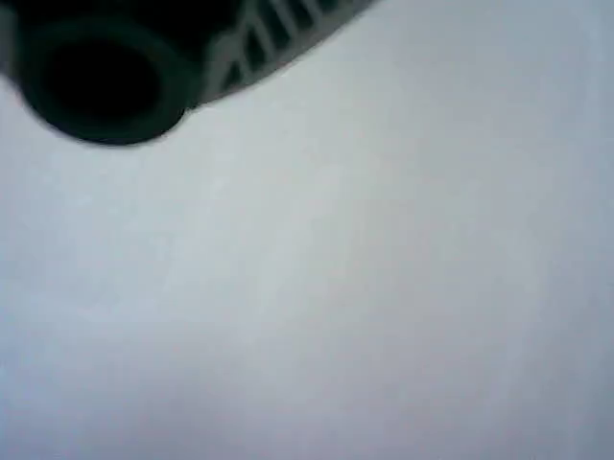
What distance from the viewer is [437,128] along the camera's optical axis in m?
0.20

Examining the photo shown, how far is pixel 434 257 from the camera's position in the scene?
8.61 inches

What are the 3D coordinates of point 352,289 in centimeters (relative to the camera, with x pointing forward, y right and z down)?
(22.6, 2.7, 3.5)

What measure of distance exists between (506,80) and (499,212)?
0.06m

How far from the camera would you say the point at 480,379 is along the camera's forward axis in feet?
0.79

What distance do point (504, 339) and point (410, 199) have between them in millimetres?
94

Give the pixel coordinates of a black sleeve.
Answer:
(96, 82)

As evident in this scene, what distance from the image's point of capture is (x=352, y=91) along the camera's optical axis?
0.20 m

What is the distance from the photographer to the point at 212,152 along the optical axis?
0.21 m

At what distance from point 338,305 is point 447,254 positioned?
6.1cm

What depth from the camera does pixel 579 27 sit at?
0.604 ft

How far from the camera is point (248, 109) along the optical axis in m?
0.20

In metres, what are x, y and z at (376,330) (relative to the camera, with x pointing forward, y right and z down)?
(0.233, 0.040, 0.057)

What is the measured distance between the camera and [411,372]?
240mm

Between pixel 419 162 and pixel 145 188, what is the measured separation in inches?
5.19
